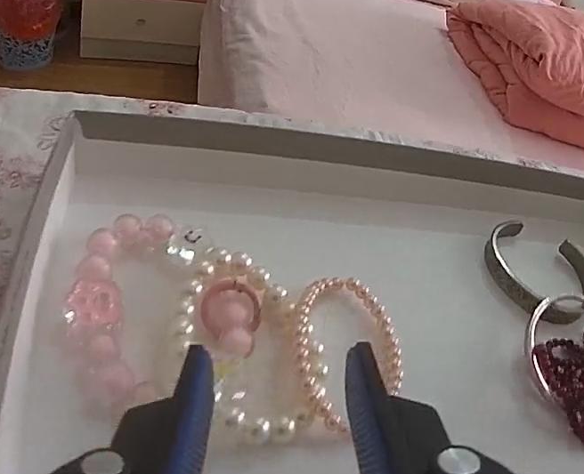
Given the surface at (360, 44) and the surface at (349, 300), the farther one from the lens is the surface at (360, 44).
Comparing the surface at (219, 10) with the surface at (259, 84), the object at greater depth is the surface at (219, 10).
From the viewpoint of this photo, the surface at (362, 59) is 1170 mm away.
